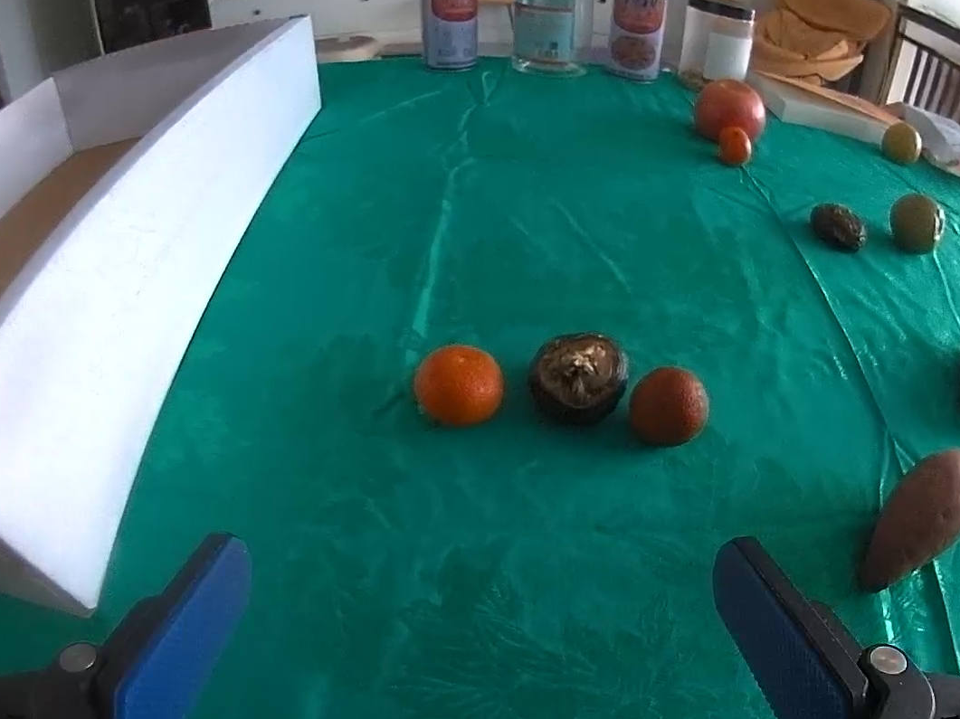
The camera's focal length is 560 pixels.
Prompt: Would the dark mangosteen go between two walls 5 cm apart?
Response: yes

Prompt: Tell me the distance between the green tablecloth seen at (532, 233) and the long white box seen at (34, 324). A rough figure will do.
Response: Estimated: 27 cm.

